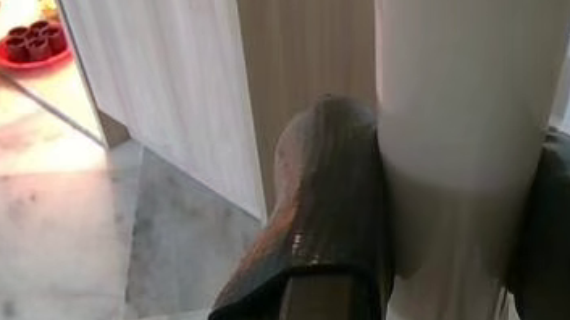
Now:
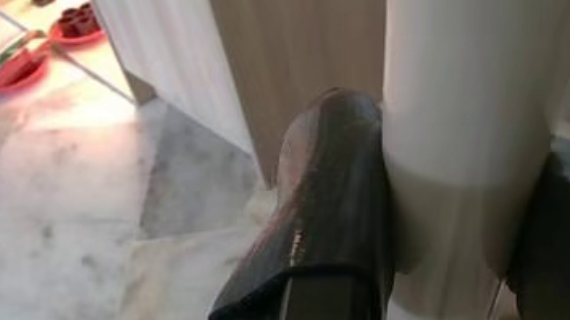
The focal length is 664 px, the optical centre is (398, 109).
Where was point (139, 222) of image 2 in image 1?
[124, 296]
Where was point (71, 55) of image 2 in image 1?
[21, 83]
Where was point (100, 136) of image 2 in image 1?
[65, 185]
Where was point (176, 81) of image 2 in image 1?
[171, 126]
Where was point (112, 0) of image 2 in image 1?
[97, 36]
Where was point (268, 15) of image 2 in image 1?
[300, 70]
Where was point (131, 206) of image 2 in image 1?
[112, 275]
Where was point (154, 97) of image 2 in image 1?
[128, 139]
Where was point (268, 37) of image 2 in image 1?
[297, 95]
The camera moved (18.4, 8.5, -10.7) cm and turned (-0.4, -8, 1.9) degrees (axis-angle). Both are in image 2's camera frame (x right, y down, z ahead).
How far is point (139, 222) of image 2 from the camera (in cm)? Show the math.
In image 1: (124, 296)
Lens distortion: small
Without the rotation = (124, 296) rotated by (0.4, 8, -1.9) degrees = (233, 290)
Disparity in x = 233 - 139 = 94 px
Pixels from centre = 233 - 398 = -165 px
Depth = (focal length × move right - pixels from centre × move ahead) / disparity = (664 × 18.4 - (-165) × (-10.7)) / 94 = (12217.6 - 1765.5) / 94 = 10452.1 / 94 = 111.2 cm
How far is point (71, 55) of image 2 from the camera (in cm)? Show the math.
In image 1: (21, 83)
Lens distortion: small
Without the rotation = (21, 83) rotated by (0.4, 8, -1.9) degrees = (135, 90)
Disparity in x = 135 - 71 = 64 px
Pixels from centre = 135 - 398 = -263 px
Depth = (focal length × move right - pixels from centre × move ahead) / disparity = (664 × 18.4 - (-263) × (-10.7)) / 64 = (12217.6 - 2814.1) / 64 = 9403.5 / 64 = 146.9 cm
